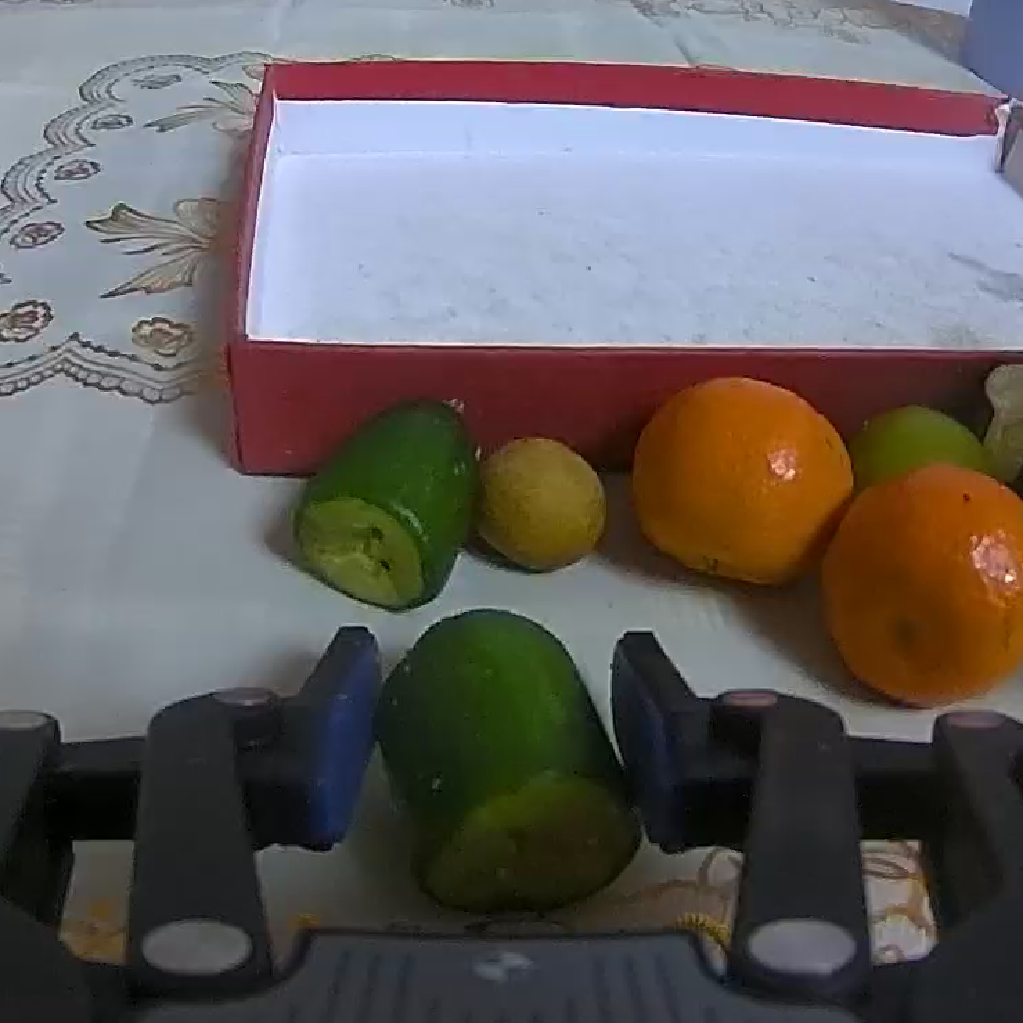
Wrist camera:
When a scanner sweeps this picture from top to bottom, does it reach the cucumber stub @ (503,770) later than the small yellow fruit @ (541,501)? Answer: yes
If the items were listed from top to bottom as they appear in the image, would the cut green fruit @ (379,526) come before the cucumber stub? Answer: yes
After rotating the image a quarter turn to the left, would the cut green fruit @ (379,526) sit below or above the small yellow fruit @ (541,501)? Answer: below
